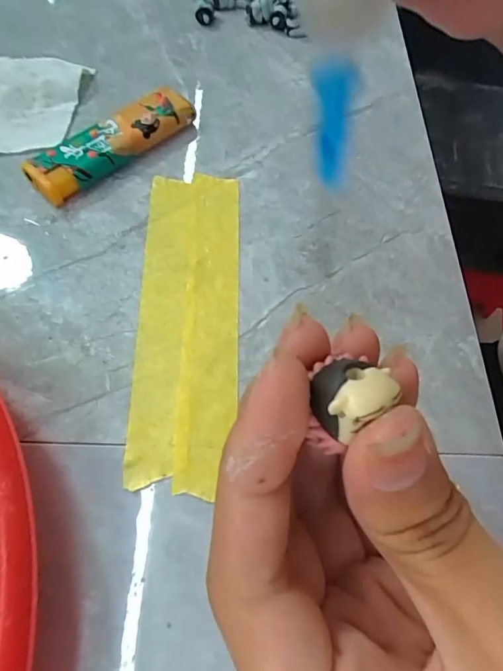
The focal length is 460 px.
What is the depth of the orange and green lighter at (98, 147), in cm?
19.8
